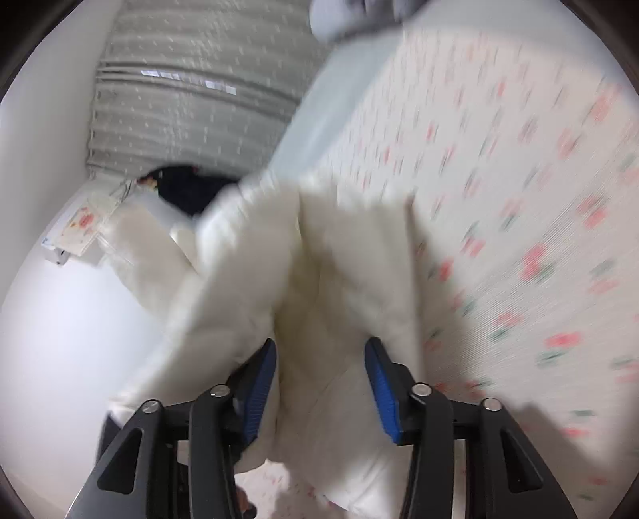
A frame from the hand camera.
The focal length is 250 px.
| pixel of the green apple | not found |
| the spot at pixel [520, 169] → the spot at pixel [486, 282] length | 7 cm |
| straight-line distance the spot at pixel [234, 171] to the spot at pixel [141, 138] | 118 cm |
| estimated depth of the dark garment | 204 cm |
